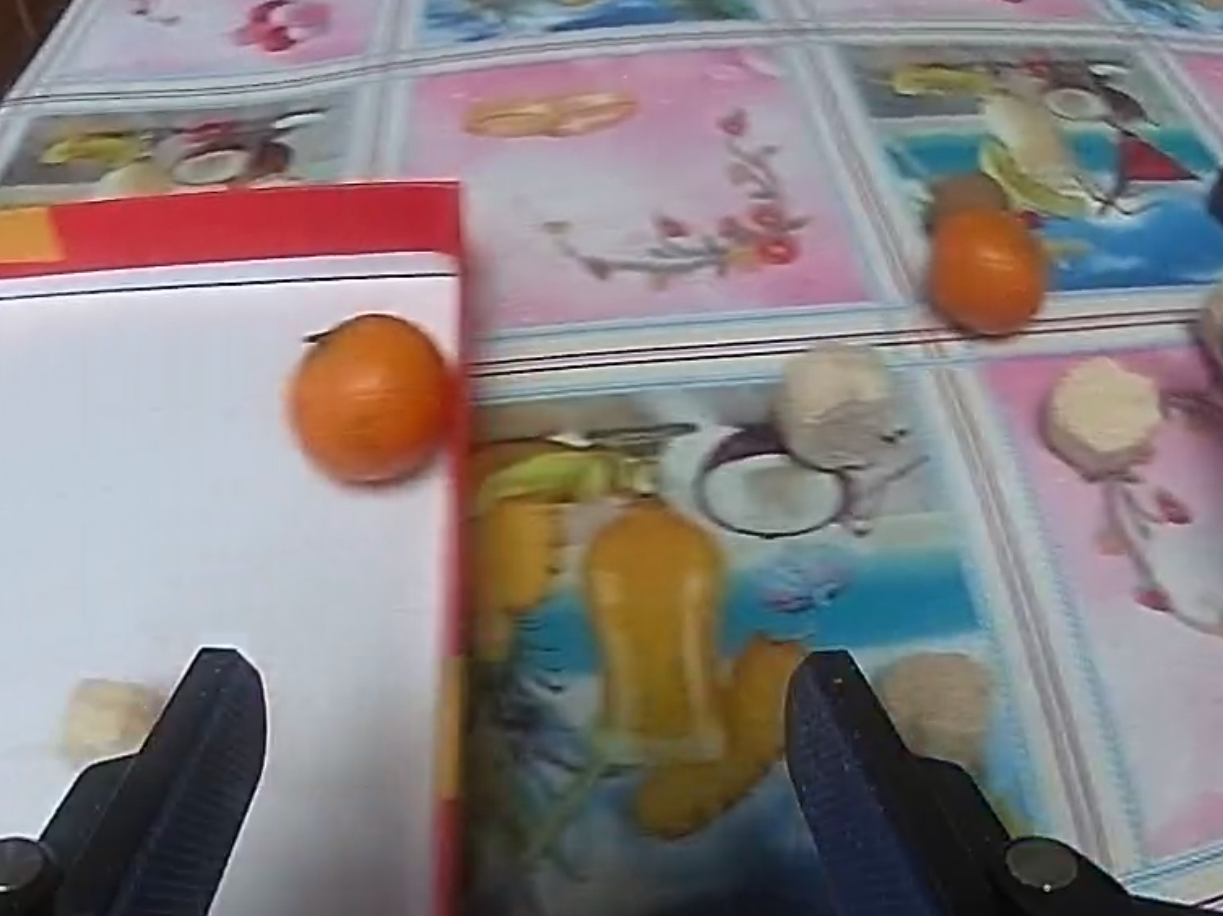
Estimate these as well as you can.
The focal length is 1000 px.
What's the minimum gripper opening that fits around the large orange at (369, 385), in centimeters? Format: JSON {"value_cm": 3.4}
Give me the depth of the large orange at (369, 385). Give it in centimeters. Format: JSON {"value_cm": 19.7}
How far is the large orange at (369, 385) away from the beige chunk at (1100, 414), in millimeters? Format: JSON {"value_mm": 159}
